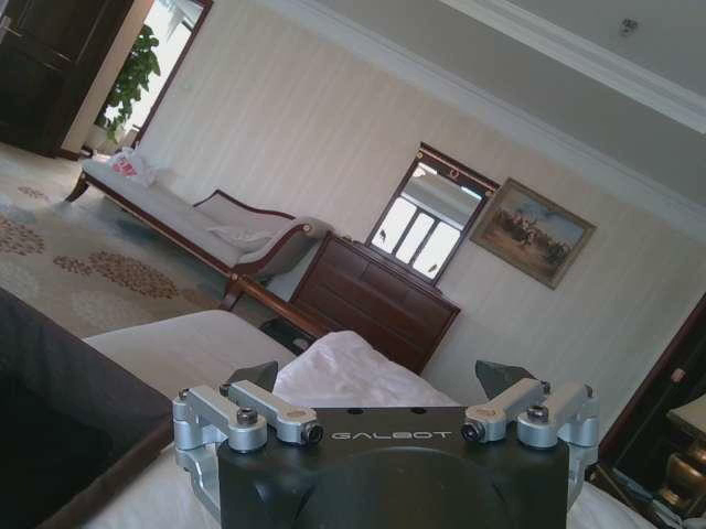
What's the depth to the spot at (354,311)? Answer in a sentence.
Along the camera's viewing axis, the spot at (354,311) is 3235 mm out.
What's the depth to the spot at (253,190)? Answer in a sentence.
Along the camera's viewing axis, the spot at (253,190) is 3771 mm out.
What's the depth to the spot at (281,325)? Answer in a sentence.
Along the camera's viewing axis, the spot at (281,325) is 3273 mm out.
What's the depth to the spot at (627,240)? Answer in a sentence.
Along the camera's viewing axis, the spot at (627,240) is 3346 mm out.
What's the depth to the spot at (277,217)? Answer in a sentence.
Along the camera's viewing axis, the spot at (277,217) is 3689 mm out.
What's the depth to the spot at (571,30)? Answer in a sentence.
Along the camera's viewing axis, the spot at (571,30) is 2420 mm out.
